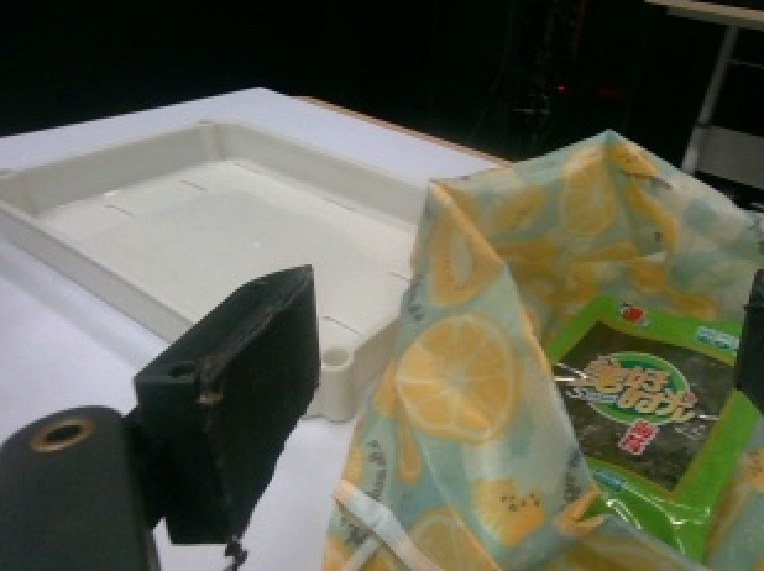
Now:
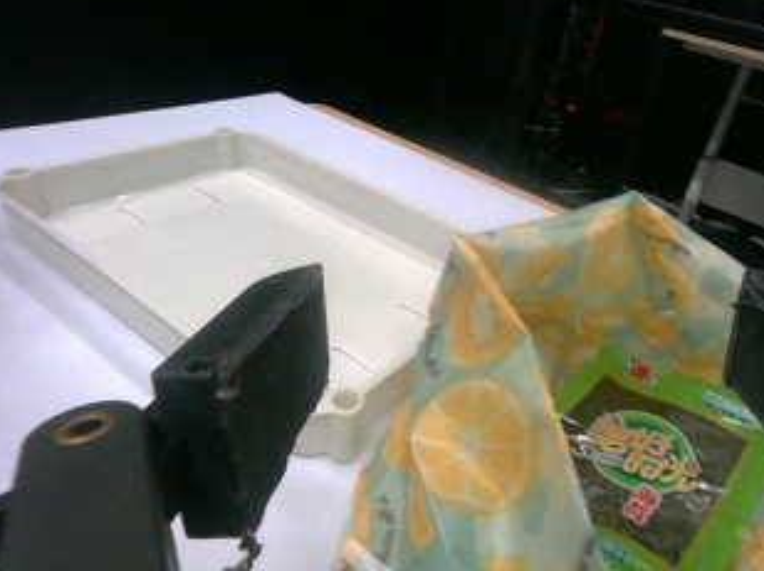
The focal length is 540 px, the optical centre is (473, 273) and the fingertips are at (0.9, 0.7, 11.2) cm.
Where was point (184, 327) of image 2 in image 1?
[179, 308]
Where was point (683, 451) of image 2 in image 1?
[678, 384]
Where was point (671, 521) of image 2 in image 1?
[668, 449]
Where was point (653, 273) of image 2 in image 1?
[638, 214]
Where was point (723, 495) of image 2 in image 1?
[718, 422]
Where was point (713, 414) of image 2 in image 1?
[707, 347]
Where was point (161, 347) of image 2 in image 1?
[157, 329]
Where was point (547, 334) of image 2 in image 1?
[538, 286]
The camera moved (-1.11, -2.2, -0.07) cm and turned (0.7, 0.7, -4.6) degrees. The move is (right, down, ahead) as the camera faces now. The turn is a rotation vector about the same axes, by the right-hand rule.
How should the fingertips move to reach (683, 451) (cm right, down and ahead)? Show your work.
Match in image 1: (678, 384)
Lens distortion: small
Corrected for the turn = (678, 384) rotated by (-0.7, -0.7, 4.6) degrees = (661, 406)
Disparity in y = 406 − 451 = -45 px
Pixels from centre = 406 − 273 = 133 px
Depth = (focal length × move down − pixels from centre × move ahead) / disparity = (540 × (-2.2) − 133 × (-0.07)) / (-45) = (-1188 − (-9.31)) / (-45) = -1178.69 / (-45) = 26.2 cm
Right of the camera = (x − centre x) × depth / focal length = (683 − 473) × 26.2 / 540 = 10.2 cm
Down from the camera = (y − centre y) × depth / focal length = (451 − 273) × 26.2 / 540 = 8.6 cm
Offset = (right, down, depth) − fingertips = (10.2, 8.6, 26.2) − (0.9, 0.7, 11.2) = (9.3, 7.9, 15.0) cm
Between the fingers? no
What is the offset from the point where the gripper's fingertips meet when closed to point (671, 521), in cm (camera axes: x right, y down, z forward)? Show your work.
Match in image 1: (668, 449)
Lens distortion: small
Corrected for the turn = (668, 449) rotated by (-0.7, -0.7, 4.6) degrees = (646, 470)
Disparity in y = 470 − 521 = -51 px
Pixels from centre = 470 − 273 = 197 px
Depth = (focal length × move down − pixels from centre × move ahead) / disparity = (540 × (-2.2) − 197 × (-0.07)) / (-51) = (-1188 − (-13.79)) / (-51) = -1174.21 / (-51) = 23.0 cm
Right of the camera = (x − centre x) × depth / focal length = (671 − 473) × 23.0 / 540 = 8.4 cm
Down from the camera = (y − centre y) × depth / focal length = (521 − 273) × 23.0 / 540 = 10.6 cm
Offset = (right, down, depth) − fingertips = (8.4, 10.6, 23.0) − (0.9, 0.7, 11.2) = (7.5, 9.9, 11.8) cm
Between the fingers? no
